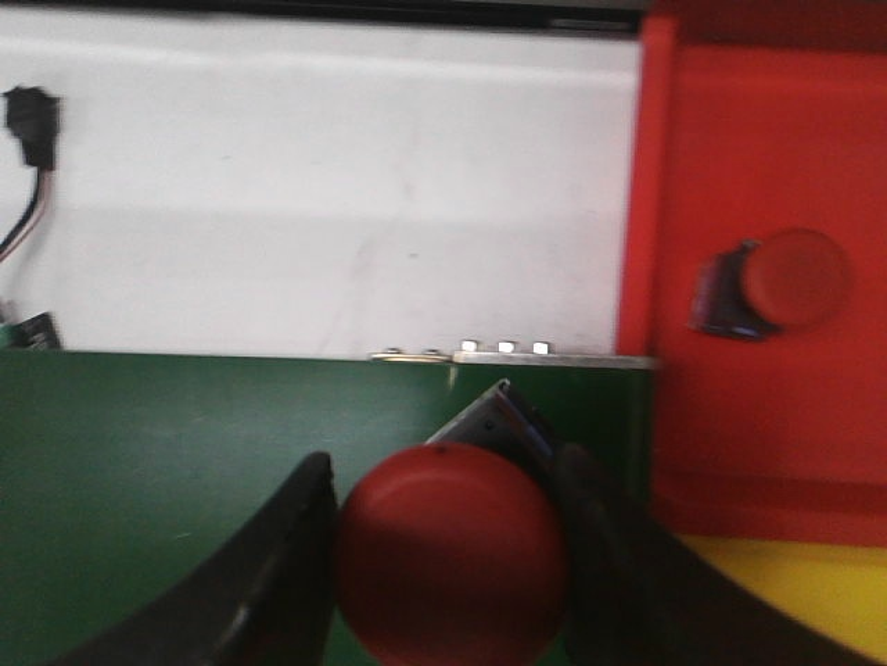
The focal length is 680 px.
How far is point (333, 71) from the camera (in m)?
0.349
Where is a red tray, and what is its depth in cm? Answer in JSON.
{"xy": [762, 124], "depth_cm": 33.5}
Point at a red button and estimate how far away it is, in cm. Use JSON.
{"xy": [796, 276], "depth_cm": 25.1}
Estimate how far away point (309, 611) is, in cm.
8.9
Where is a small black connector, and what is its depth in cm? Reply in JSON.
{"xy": [32, 110], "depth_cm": 33.8}
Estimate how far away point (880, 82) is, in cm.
33.5
